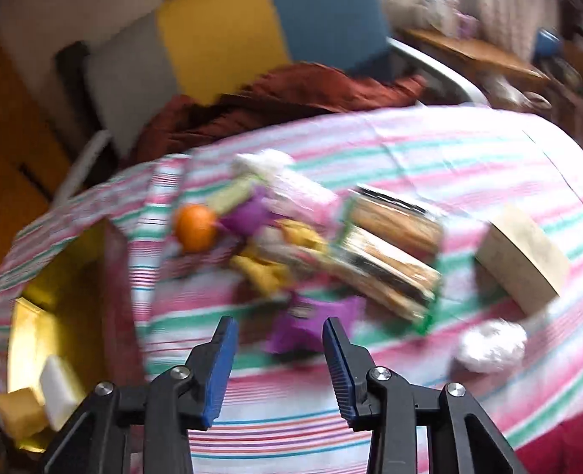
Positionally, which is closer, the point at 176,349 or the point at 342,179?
the point at 176,349

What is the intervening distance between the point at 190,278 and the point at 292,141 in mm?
242

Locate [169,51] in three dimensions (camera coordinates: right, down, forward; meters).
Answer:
(-0.404, -0.649, 0.652)

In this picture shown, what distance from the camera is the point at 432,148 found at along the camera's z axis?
0.317m

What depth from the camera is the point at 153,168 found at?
1.352 ft

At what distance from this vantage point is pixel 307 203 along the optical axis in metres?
0.246

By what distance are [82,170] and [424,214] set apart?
96.6cm

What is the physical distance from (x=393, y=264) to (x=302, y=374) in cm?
11.7

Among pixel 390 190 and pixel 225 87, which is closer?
pixel 390 190

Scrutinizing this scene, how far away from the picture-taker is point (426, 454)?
0.122 metres

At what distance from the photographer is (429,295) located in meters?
0.186

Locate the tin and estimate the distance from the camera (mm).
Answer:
(64, 297), 285 mm

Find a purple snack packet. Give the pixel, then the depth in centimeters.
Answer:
[309,327], 15.6 centimeters

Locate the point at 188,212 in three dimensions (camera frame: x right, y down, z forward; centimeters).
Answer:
(-10.5, -2.7, 25.1)

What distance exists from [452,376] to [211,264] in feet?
0.827

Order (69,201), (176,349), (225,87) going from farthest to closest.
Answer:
(225,87) → (69,201) → (176,349)

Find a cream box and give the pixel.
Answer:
[521,255]

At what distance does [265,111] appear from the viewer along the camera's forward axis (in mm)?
464

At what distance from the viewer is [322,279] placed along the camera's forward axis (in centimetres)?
23.2

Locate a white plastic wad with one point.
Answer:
(491, 344)

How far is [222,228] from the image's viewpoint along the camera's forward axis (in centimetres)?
26.2

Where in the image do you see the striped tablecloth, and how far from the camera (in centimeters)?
[428, 162], 30.1 centimeters
